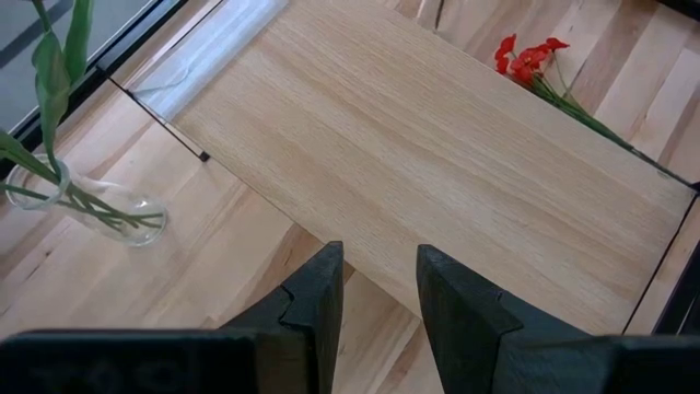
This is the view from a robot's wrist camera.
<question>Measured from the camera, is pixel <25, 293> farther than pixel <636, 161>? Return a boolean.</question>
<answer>True</answer>
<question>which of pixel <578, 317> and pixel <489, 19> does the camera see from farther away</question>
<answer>pixel <489, 19></answer>
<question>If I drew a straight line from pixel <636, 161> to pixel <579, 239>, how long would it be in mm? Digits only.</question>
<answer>80</answer>
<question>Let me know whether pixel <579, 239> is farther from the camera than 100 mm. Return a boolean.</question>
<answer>True</answer>
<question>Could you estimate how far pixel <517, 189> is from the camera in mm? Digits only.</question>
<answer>262</answer>
